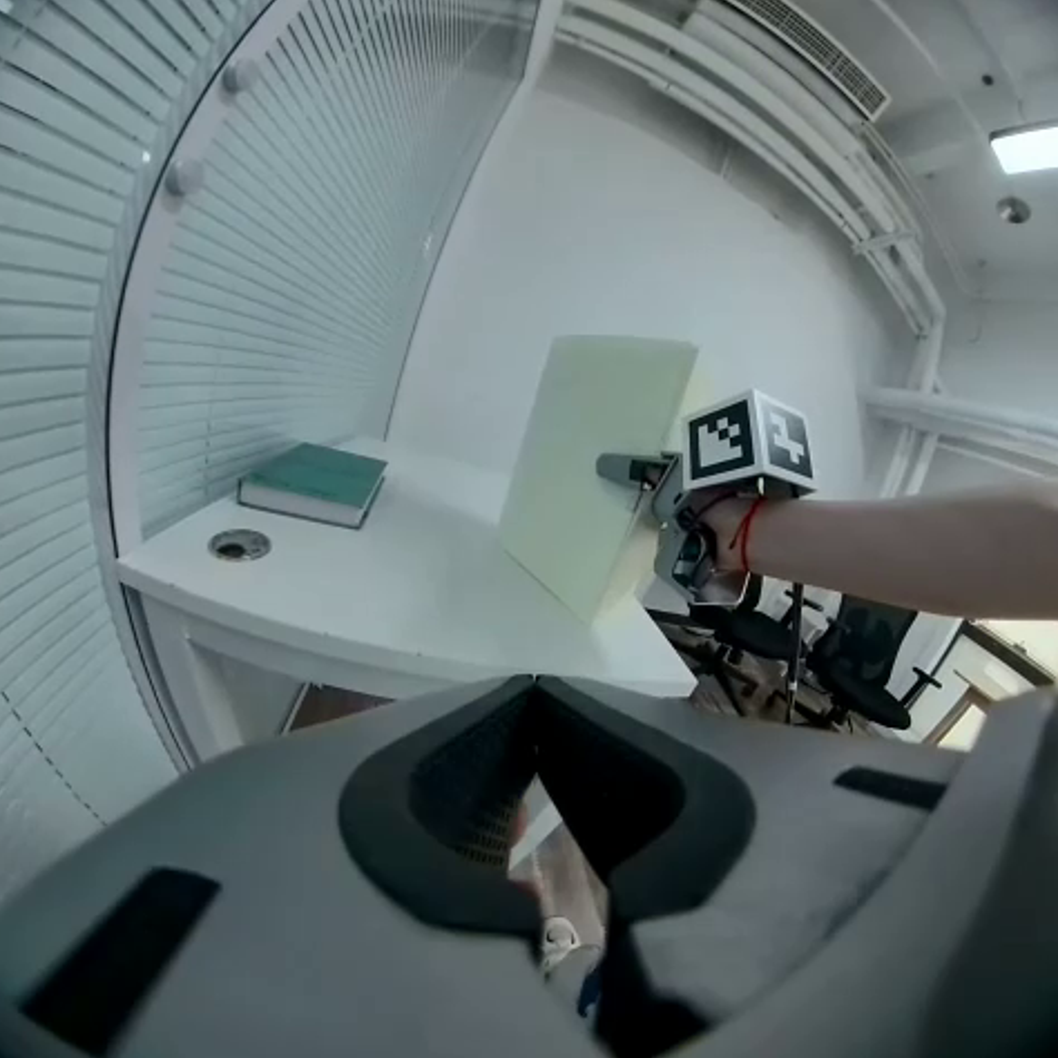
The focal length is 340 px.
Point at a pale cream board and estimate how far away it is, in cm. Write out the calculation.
Location: (608, 396)
Opposite edges: (560, 596), (631, 340)
Apparent size = sqrt((631 - 560)^2 + (596 - 340)^2) = 266 px
Real size: about 31.1 cm
Depth = focal length * real size / apparent size = 340 * 31.1 / 266 = 39.8 cm
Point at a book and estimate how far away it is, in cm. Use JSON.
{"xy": [320, 483], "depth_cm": 42.3}
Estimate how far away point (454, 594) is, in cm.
35.3
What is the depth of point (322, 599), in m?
0.274
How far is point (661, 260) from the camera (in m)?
1.321
